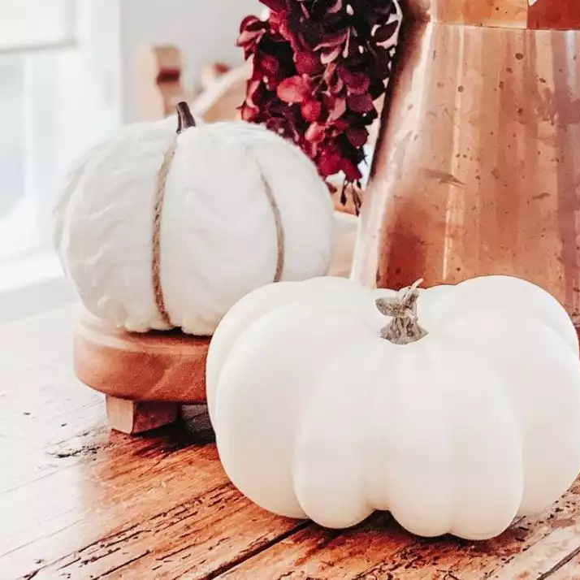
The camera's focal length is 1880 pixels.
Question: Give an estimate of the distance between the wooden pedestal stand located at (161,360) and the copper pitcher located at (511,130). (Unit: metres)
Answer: 0.253 m

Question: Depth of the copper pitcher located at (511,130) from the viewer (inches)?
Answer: 45.5 in

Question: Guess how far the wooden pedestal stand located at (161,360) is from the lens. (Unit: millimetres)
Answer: 1098 mm

